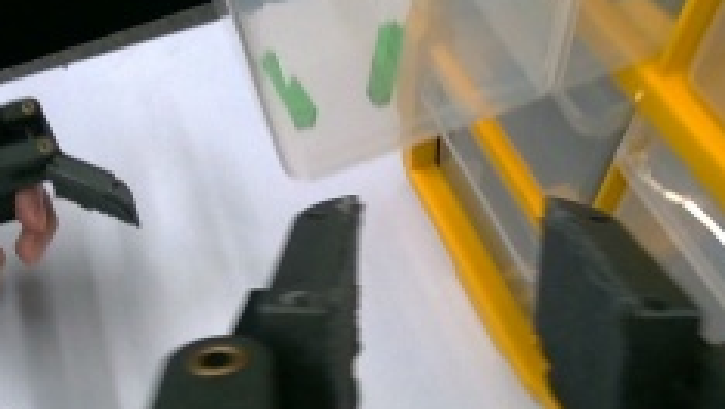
1. Find the real distance, not the image one, between point (373, 329) and point (481, 364). (Unit: mm)
60 millimeters
2. Which one is more distant from the lens: point (168, 277) or point (342, 295)?
point (168, 277)
3. What's the spatial distance between point (168, 277) and point (475, 10)? (Unit: mm)
298 millimeters
4. What depth does the camera see point (593, 370) at? (Unit: mm)
79 millimeters
5. Would you say point (240, 407) sits under 100 millimeters away from the camera?
yes
6. Check: point (475, 10) nearer than 200 millimeters to camera?
yes
7. How far apart are point (593, 370) and point (342, 295) in real space, point to point? (Unit: mm)
31 millimeters
8. Give the depth of point (481, 364) relative to the camera. (Unit: mm)
352 millimeters
